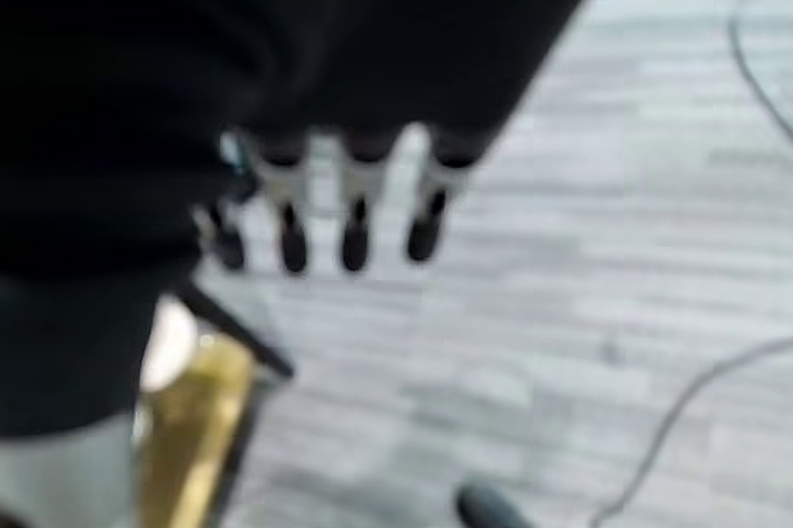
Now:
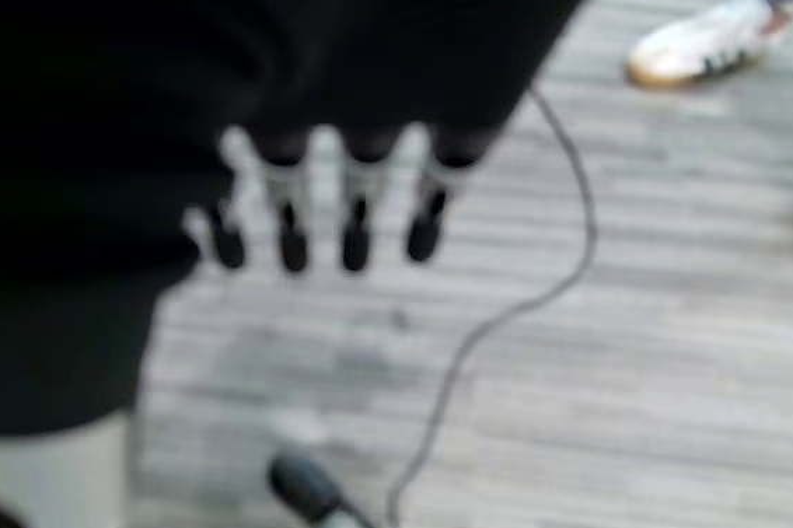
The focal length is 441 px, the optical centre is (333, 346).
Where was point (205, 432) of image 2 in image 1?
[392, 451]
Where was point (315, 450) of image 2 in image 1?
[505, 484]
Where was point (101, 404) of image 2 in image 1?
on the gripper
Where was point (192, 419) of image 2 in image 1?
[380, 437]
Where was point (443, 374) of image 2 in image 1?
[661, 416]
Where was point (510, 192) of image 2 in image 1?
[751, 217]
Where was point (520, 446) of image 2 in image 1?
[771, 510]
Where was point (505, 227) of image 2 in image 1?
[745, 255]
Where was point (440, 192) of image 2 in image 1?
on the gripper
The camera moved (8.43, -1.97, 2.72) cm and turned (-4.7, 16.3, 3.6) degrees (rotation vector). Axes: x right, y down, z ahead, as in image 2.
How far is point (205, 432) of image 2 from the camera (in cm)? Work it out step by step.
In image 1: (392, 451)
Lens distortion: small
Corrected for the turn = (392, 451) rotated by (4.7, -16.3, -3.6) degrees = (271, 413)
Disparity in x = 271 - 205 = 66 px
Pixels from centre = 271 - 333 = -62 px
Depth = (focal length * move right - pixels from centre * move ahead) / disparity = (441 * 8.43 - (-62) * 2.72) / 66 = (3717.63 - (-168.64)) / 66 = 3886.27 / 66 = 58.9 cm
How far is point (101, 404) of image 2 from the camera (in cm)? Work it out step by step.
In image 1: it moves with the camera, so can't triangulate
Depth by eye ≈ 16.1 cm
